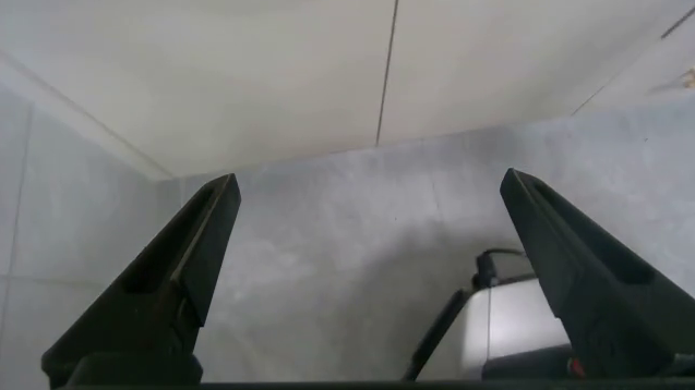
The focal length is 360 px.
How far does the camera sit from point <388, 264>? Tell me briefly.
I'd estimate 722 millimeters.
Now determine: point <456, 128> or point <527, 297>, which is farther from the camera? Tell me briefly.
The more distant is point <456, 128>.
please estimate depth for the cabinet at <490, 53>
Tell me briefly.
I'd say 454 millimeters.
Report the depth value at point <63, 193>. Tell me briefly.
Approximately 438 millimeters.
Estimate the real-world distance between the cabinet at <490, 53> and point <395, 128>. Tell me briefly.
It comes to 197 millimeters.
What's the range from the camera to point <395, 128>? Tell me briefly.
The camera is 609 millimeters from point <395, 128>.
